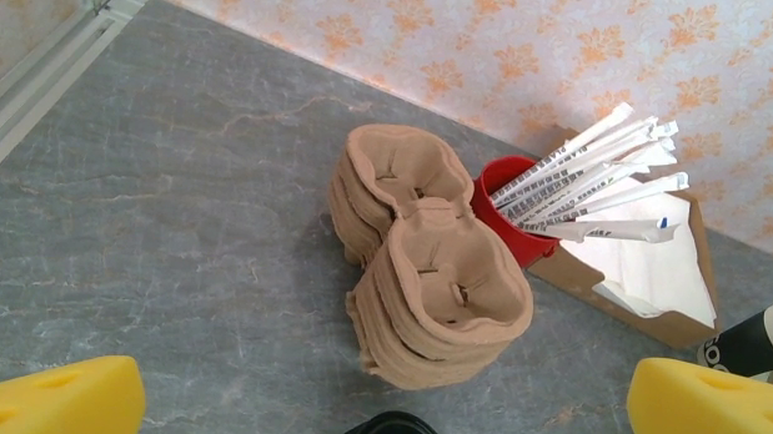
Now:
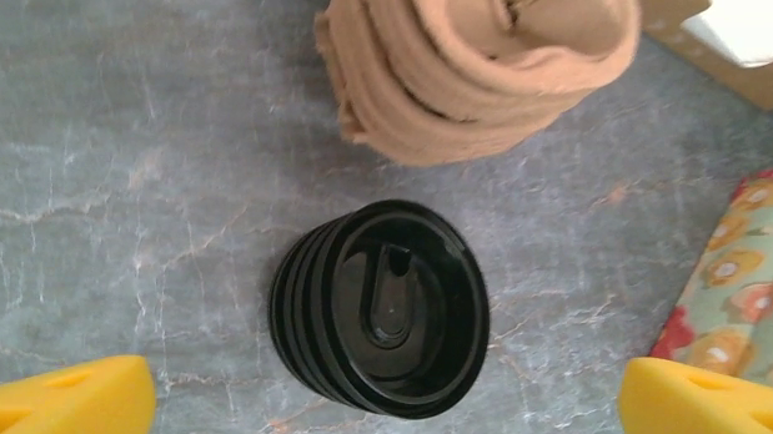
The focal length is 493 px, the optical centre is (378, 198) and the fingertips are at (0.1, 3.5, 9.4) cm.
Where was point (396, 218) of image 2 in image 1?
[396, 424]
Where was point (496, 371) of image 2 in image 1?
out of view
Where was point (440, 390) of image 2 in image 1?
out of view
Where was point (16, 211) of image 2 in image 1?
[152, 418]
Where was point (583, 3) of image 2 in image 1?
[501, 290]
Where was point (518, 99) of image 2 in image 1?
[464, 347]
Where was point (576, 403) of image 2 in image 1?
out of view
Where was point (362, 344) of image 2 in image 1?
out of view
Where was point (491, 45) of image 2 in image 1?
[452, 313]
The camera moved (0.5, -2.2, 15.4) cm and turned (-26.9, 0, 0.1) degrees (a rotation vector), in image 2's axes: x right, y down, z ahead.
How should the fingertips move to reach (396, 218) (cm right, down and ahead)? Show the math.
In image 1: (396, 424)
Lens distortion: small, but the shift is too small to rely on once the turn is undone
Depth by eye ≈ 21.7 cm
Right of the camera = (x − centre x) × depth / focal length = (396 − 378) × 21.7 / 493 = 0.8 cm
Down from the camera = (y − centre y) × depth / focal length = (218 − 198) × 21.7 / 493 = 0.9 cm
From the fingertips = (right, down, depth) − fingertips = (0.8, 0.9, 21.7) − (0.1, 3.5, 9.4) = (0.7, -2.6, 12.3) cm
Between the fingers? no
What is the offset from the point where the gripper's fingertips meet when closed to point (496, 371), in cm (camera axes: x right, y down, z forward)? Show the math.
In image 1: out of view, so can't triangulate
Depth by eye ≈ 29.3 cm
Right of the camera = (x − centre x) × depth / focal length = (496 − 378) × 29.3 / 493 = 7.0 cm
Down from the camera = (y − centre y) × depth / focal length = (371 − 198) × 29.3 / 493 = 10.3 cm
From the fingertips = (right, down, depth) − fingertips = (7.0, 10.3, 29.3) − (0.1, 3.5, 9.4) = (6.9, 6.8, 19.9) cm
Between the fingers? no
